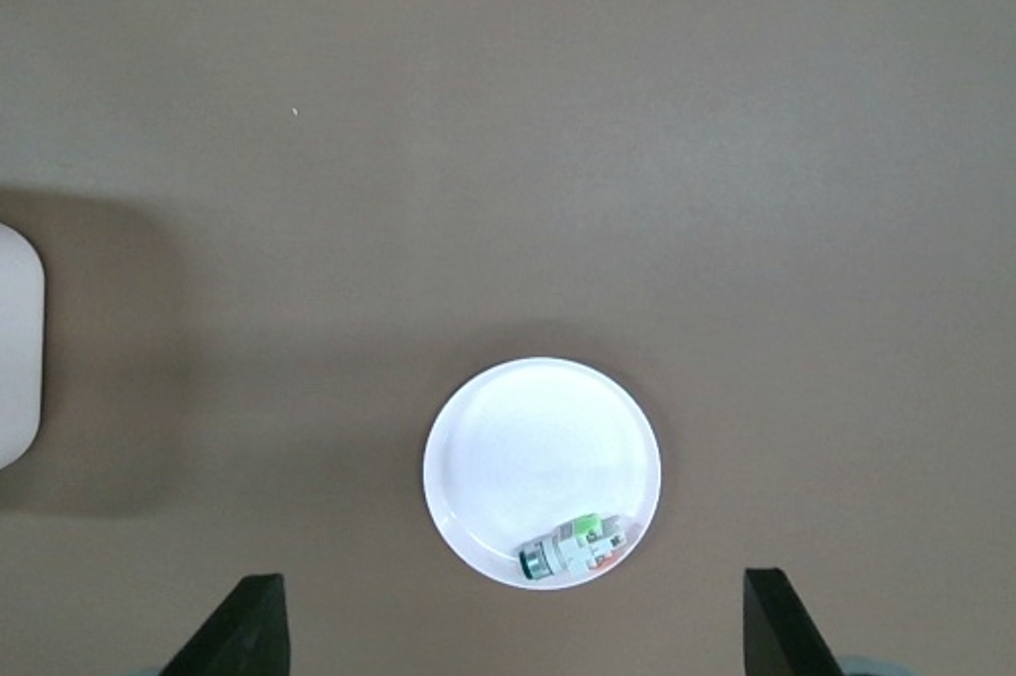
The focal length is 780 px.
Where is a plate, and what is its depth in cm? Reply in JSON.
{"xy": [543, 442], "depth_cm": 61.5}
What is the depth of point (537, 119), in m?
0.598
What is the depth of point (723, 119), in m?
0.596
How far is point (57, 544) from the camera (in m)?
0.631
